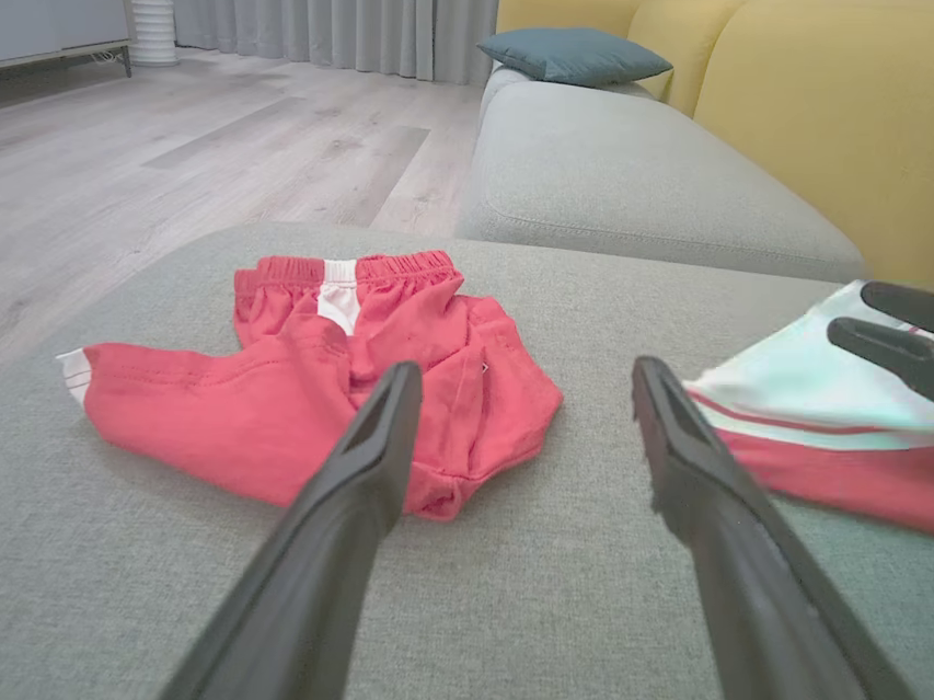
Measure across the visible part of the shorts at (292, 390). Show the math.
True size ~ 21.9 cm
Edges: (82, 399), (552, 381)
Size in pixels = sqrt((552 - 82)**2 + (399 - 381)**2) = 470 px
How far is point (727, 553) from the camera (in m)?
0.066
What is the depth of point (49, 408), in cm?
25.9
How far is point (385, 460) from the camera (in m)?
0.081
